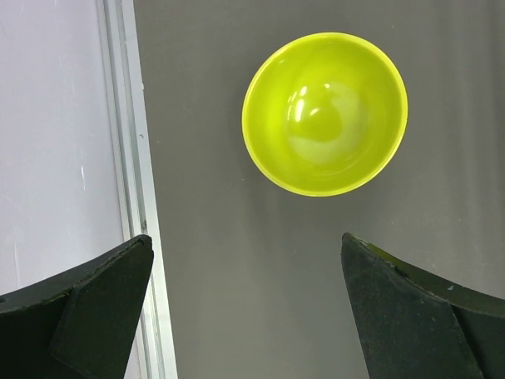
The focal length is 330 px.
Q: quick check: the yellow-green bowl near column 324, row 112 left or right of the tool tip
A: right
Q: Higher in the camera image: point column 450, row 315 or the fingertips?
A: the fingertips
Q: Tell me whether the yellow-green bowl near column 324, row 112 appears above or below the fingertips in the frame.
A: above
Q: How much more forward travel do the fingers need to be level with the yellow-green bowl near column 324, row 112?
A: 0.135 m
